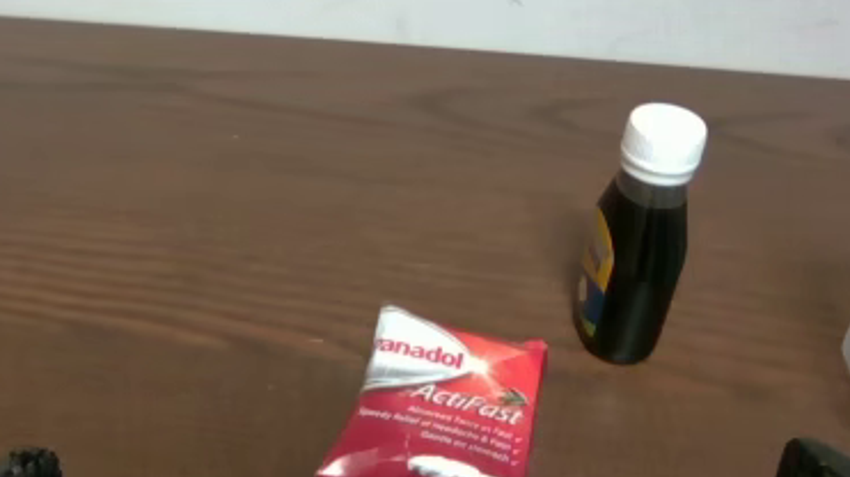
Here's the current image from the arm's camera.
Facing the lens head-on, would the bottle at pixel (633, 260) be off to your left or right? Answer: Left
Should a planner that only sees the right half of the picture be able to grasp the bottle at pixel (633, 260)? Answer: Yes
